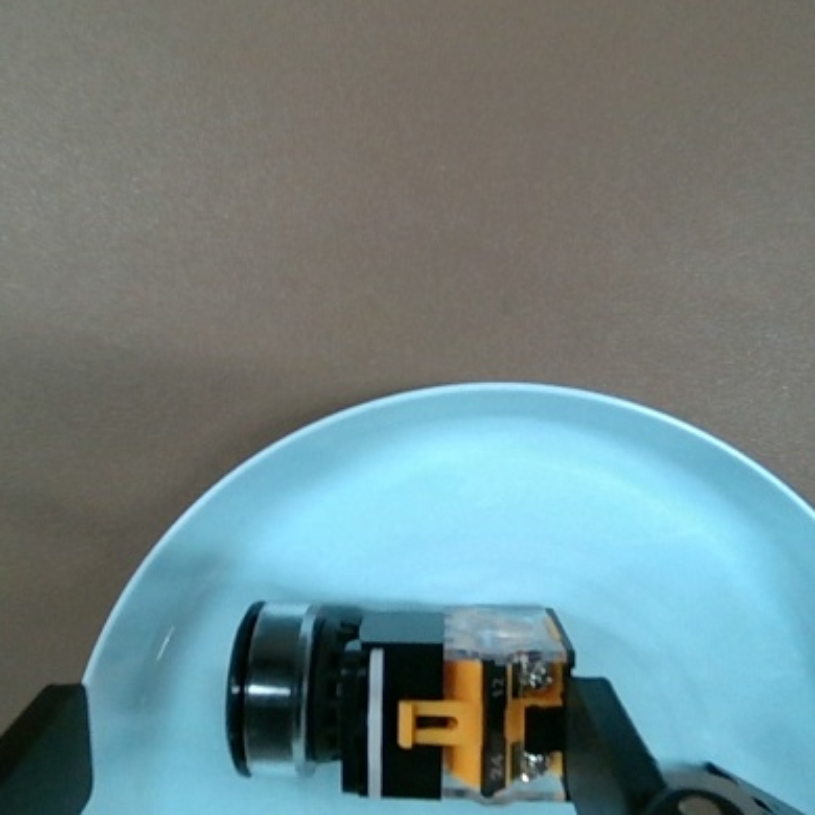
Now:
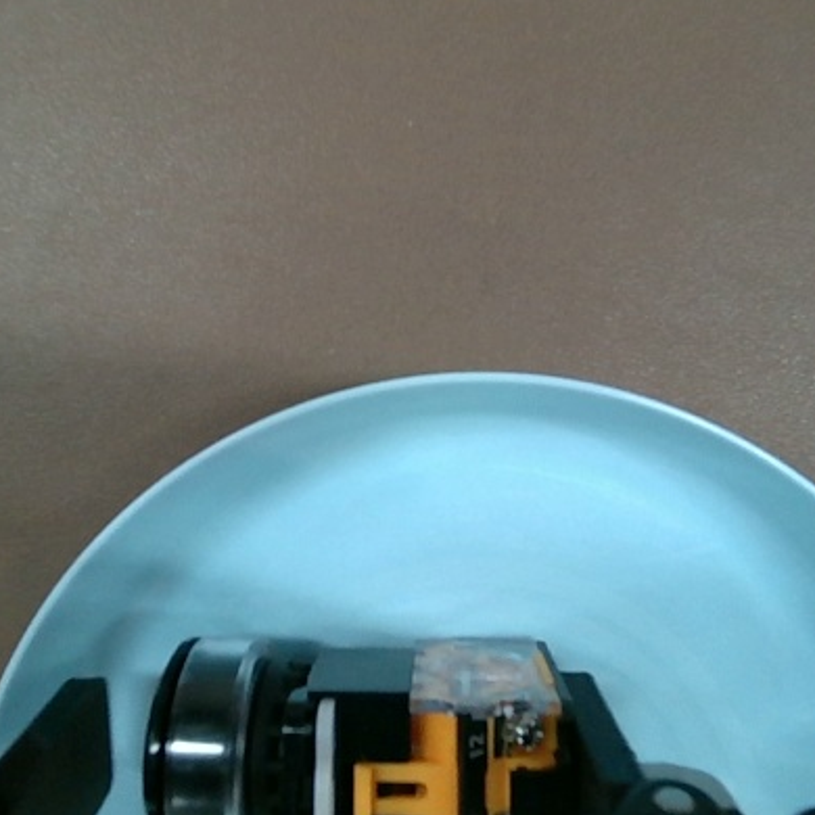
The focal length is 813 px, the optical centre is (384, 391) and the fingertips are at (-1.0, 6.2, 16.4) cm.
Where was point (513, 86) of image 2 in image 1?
[529, 136]
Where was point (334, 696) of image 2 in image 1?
[382, 646]
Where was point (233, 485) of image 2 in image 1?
[291, 476]
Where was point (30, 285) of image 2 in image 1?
[115, 302]
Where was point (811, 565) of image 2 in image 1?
[779, 548]
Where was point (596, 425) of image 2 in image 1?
[600, 428]
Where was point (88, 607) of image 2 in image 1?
[174, 573]
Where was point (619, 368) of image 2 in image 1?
[618, 378]
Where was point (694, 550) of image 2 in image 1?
[680, 534]
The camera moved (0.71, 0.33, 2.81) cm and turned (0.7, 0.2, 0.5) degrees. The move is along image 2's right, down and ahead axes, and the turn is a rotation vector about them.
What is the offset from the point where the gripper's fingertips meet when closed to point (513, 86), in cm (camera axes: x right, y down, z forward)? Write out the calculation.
Match in image 1: (529, 136)
Lens distortion: small
With the camera's turn undone = (529, 136) rotated by (-0.7, -0.2, -0.5) degrees = (523, 146)
Shift in y = 146 − 86 = 60 px
Pixels from centre = 146 − 391 = -245 px
Depth = (focal length × move down − pixels from centre × move ahead) / shift = (813 × 0.33 − (-245) × 2.81) / 60 = (268.29 − (-688.45)) / 60 = 956.74 / 60 = 15.9 cm
Right of the camera = (x − centre x) × depth / focal length = (513 − 384) × 15.9 / 813 = 2.5 cm
Down from the camera = (y − centre y) × depth / focal length = (86 − 391) × 15.9 / 813 = -6.0 cm
Offset = (right, down, depth) − fingertips = (2.5, -6.0, 15.9) − (-1.0, 6.2, 16.4) = (3.5, -12.2, -0.5) cm
Would the fingertips close on that exact spot? no
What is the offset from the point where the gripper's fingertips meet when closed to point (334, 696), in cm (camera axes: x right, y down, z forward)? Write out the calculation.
Match in image 1: (382, 646)
Lens distortion: small
With the camera's turn undone = (382, 646) rotated by (-0.7, -0.2, -0.5) degrees = (381, 657)
Shift in x = 381 − 334 = 47 px
Pixels from centre = 381 − 384 = -3 px
Depth = (focal length × move right − pixels from centre × move ahead) / shift = (813 × 0.71 − (-3) × 2.81) / 47 = (577.23 − (-8.43)) / 47 = 585.66 / 47 = 12.5 cm
Right of the camera = (x − centre x) × depth / focal length = (334 − 384) × 12.5 / 813 = -0.8 cm
Down from the camera = (y − centre y) × depth / focal length = (696 − 391) × 12.5 / 813 = 4.7 cm
Offset = (right, down, depth) − fingertips = (-0.8, 4.7, 12.5) − (-1.0, 6.2, 16.4) = (0.2, -1.5, -3.9) cm
Would the fingertips close on that exact spot? no
